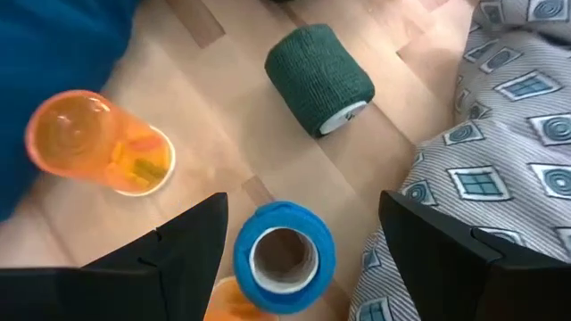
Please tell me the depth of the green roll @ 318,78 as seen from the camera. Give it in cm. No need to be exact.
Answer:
16
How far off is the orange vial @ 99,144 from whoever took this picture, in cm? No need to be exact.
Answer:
14
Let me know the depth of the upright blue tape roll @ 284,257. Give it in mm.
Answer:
177
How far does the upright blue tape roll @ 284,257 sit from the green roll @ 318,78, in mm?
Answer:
107
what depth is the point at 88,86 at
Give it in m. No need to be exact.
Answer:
0.17
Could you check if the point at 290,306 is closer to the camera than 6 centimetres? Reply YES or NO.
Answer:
NO
